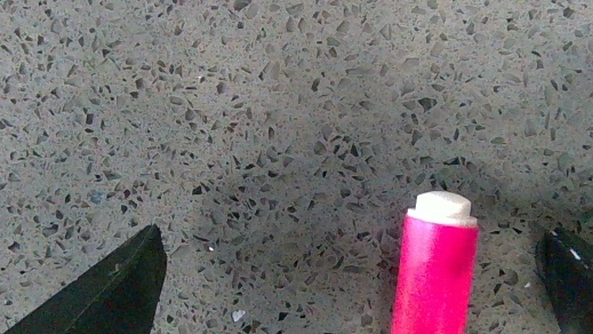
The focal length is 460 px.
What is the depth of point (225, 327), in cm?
10.8
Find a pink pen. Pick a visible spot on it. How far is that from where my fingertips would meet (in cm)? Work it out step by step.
Where the fingertips would meet: at (343, 244), depth ≈ 10.0 cm
Pink pen: at (440, 228), depth ≈ 9.0 cm
Ahead = object depth - fingertip depth = 9.0 - 10.0 = -1.0 cm
Right of the fingertips ≈ 1.8 cm
Down from the fingertips ≈ -0.5 cm
Distance = √(ahead² + right² + down²) = √((-1.0)² + 1.8² + (-0.5)²) = 2.1 cm
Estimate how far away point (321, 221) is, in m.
0.106
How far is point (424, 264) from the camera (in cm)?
9.1
